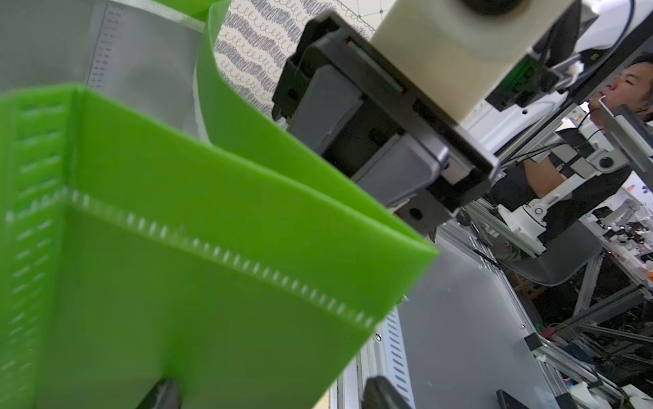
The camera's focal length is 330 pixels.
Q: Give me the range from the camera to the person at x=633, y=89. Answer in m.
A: Depth: 0.962 m.
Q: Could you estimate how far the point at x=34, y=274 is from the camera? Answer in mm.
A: Roughly 66 mm.
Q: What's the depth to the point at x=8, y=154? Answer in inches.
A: The point at x=8, y=154 sits about 2.0 in away.
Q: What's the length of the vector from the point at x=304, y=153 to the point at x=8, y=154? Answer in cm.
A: Approximately 6.1 cm.
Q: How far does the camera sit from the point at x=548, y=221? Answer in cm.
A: Somewhere near 147.8 cm.
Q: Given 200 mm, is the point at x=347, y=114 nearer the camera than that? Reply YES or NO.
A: YES
